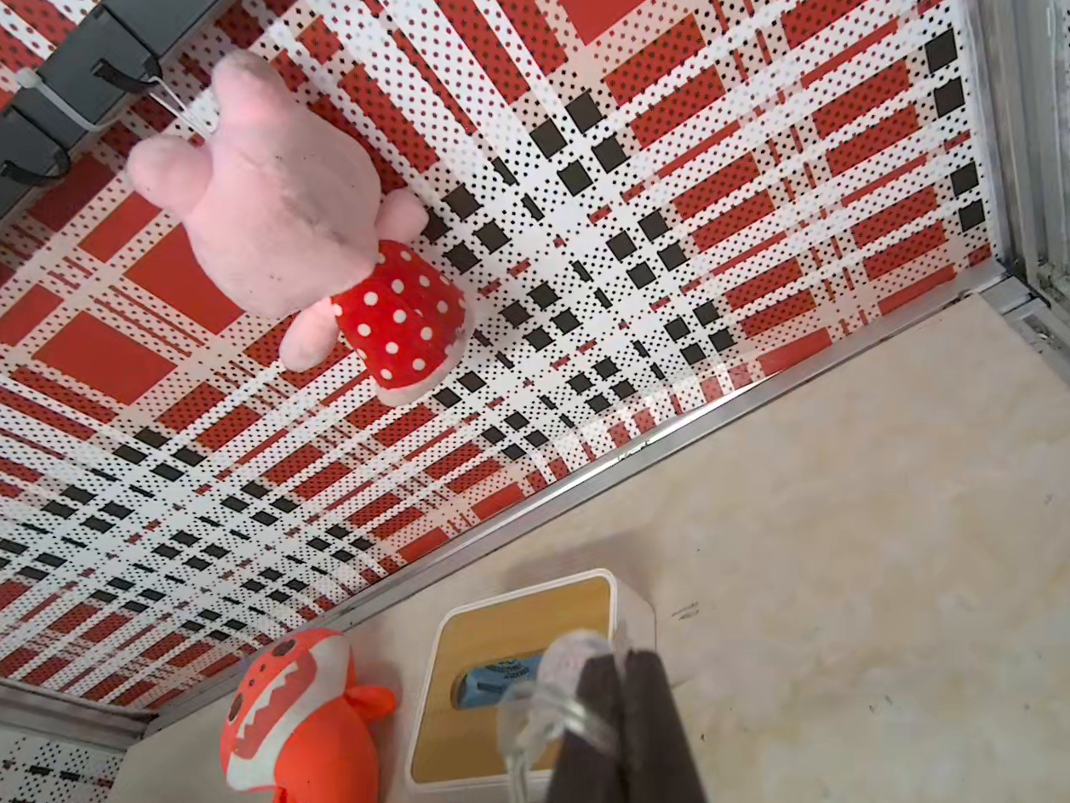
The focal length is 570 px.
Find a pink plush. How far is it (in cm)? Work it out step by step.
Position in the image: (296, 232)
Edge pixels: (243, 308), (376, 175)
Span in pixels = √((376 − 243)² + (308 − 175)²) = 188 px
True span ≈ 10.9 cm
Distance = focal length × true span ÷ span in pixels = 570 × 10.9 ÷ 188 = 33.0 cm
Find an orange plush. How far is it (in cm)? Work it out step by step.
Position in the image: (296, 743)
Edge pixels: (221, 746), (378, 778)
Span in pixels = √((378 − 221)² + (778 − 746)²) = 160 px
True span ≈ 14.5 cm
Distance = focal length × true span ÷ span in pixels = 570 × 14.5 ÷ 160 = 51.7 cm
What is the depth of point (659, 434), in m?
0.592
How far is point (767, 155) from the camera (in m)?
0.435
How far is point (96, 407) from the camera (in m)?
0.491
